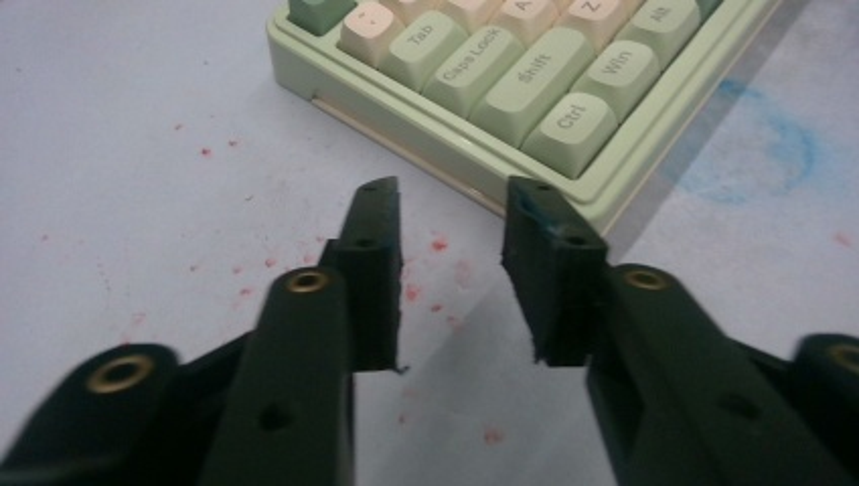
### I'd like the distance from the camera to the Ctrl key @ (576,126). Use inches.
4.6

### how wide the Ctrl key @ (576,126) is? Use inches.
0.9

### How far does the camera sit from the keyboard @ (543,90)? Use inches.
4.9

